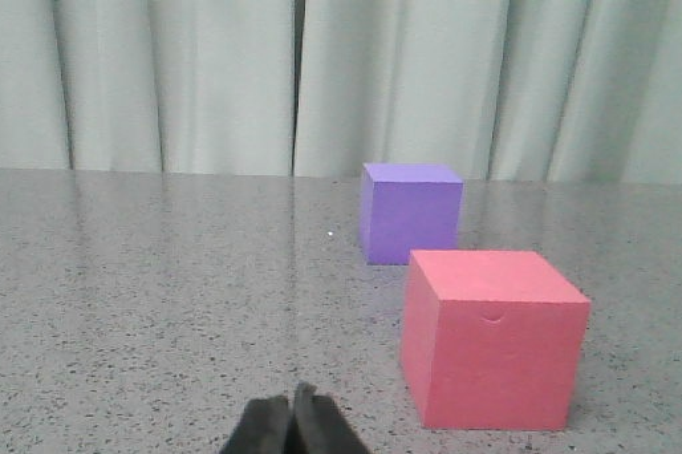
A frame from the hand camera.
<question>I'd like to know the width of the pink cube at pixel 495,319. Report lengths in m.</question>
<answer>Looks like 0.080 m.</answer>
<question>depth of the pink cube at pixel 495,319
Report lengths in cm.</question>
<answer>I'd estimate 25.8 cm.</answer>
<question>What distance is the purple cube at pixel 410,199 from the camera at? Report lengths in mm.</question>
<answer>It's about 445 mm away.</answer>
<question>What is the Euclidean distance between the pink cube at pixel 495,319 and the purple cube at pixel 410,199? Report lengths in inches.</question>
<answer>Approximately 7.9 in.</answer>
